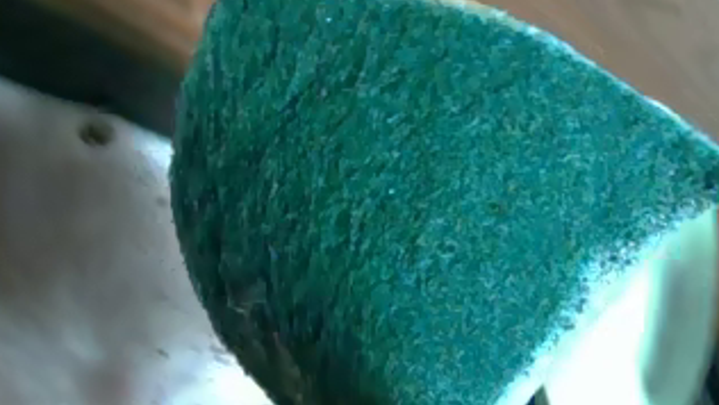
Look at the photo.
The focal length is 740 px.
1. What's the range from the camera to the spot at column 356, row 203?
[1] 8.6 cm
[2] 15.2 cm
1
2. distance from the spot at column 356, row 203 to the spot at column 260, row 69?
2.0 cm
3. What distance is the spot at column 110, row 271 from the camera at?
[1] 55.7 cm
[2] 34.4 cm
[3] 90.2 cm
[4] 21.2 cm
4
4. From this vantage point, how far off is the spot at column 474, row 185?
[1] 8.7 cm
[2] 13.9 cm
1
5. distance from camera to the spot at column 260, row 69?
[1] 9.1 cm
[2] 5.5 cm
1
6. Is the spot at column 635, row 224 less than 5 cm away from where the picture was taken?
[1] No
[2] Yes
1
